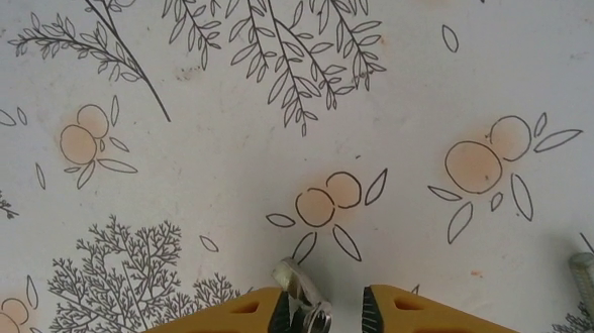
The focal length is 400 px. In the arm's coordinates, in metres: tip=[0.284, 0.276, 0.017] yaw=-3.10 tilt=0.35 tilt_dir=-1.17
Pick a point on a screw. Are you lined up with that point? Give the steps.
Screw: pixel (587, 271)
Going straight down, the gripper lands at: (327, 301)
Gap right in the image ≈ 0.056 m
Gap up in the image ≈ 0.011 m
Image right, in the arm's axes = (cos(yaw), sin(yaw)) = (cos(-3.10), sin(-3.10)) = (-0.999, -0.042)
Image up, in the arm's axes = (-sin(yaw), cos(yaw)) = (0.042, -0.999)
Move = gap right × image right + gap up × image up = 0.056 × (-0.999, -0.042) + 0.011 × (0.042, -0.999) = (-0.055, -0.013) m
Goal = tip + move = (0.284, 0.276) + (-0.055, -0.013) = (0.229, 0.263) m
Distance to move = √((-0.055)² + (-0.013)²) = 0.057 m
Lined up (within 0.02 m)? 0.057 ≥ 0.02, so no
